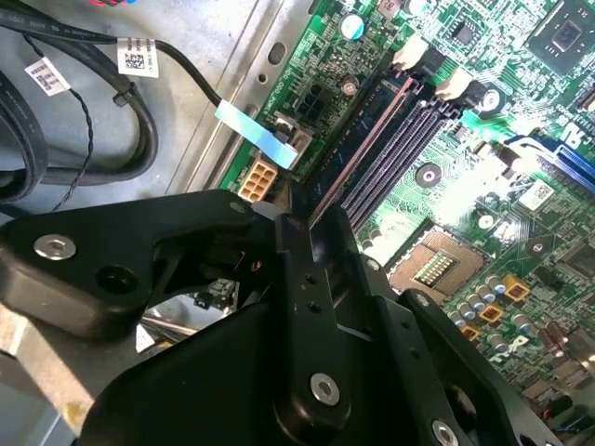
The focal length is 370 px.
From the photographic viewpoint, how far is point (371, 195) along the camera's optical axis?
168 millimetres

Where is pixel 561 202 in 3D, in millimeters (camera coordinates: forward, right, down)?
(177, 128, -10)

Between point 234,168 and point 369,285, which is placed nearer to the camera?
point 369,285

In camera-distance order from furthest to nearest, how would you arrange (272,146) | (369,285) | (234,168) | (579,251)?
(579,251) → (234,168) → (272,146) → (369,285)

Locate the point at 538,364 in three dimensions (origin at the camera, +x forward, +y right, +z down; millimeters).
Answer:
(234, 156, 91)

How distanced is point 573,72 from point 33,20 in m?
0.204

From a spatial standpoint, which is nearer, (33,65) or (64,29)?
(64,29)

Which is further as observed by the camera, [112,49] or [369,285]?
[112,49]

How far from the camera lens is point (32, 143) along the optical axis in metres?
0.144

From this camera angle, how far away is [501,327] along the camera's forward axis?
217 mm

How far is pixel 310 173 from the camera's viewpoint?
6.47 inches

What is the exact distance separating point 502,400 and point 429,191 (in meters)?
0.106

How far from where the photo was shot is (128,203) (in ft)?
0.288

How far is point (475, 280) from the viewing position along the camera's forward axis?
0.199m

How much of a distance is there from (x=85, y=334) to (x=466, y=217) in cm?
16.9

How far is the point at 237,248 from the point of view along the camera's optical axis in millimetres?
109

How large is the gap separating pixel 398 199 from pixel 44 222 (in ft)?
0.470

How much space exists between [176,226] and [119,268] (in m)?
0.021

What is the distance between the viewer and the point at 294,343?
0.228 feet

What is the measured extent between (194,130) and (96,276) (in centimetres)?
12.0

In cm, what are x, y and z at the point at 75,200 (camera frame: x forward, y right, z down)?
(18.9, -11.5, -1.2)

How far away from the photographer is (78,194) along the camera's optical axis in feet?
0.615

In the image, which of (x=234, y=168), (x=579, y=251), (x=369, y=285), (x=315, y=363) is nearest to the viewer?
(x=315, y=363)
